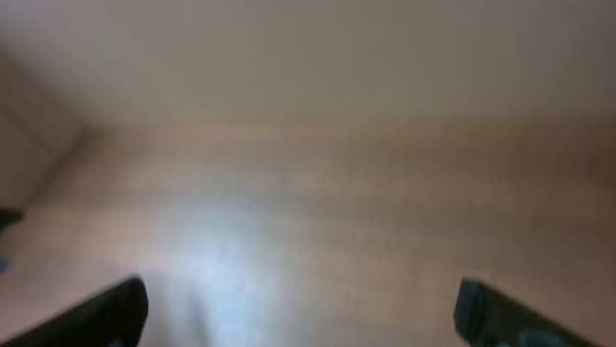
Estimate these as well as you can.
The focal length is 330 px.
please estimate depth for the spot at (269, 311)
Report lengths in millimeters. 512 mm.
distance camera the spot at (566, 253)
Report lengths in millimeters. 441 mm.
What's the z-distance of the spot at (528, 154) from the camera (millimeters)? 538 mm.
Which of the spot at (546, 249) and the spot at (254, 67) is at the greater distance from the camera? The spot at (254, 67).
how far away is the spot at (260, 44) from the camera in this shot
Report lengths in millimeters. 598 mm.
